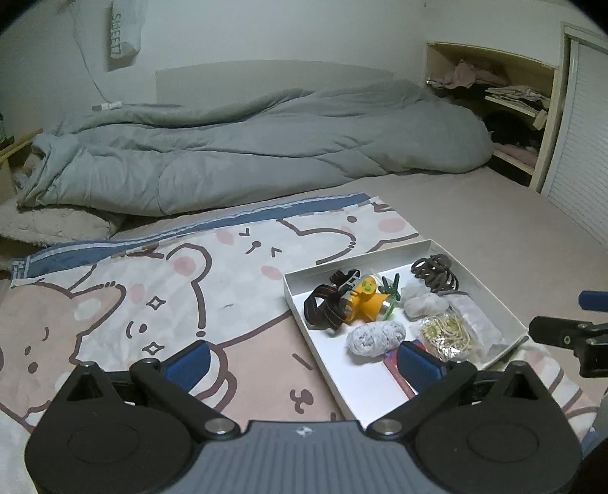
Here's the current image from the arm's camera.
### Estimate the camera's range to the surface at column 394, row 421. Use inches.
Around 2.5 inches.

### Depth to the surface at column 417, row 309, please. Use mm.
419 millimetres, roughly.

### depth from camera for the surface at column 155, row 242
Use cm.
Estimated at 52.2 centimetres.

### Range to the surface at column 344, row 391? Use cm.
34.1 centimetres from the camera.

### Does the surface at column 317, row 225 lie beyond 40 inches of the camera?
no

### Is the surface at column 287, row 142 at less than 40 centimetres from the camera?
no

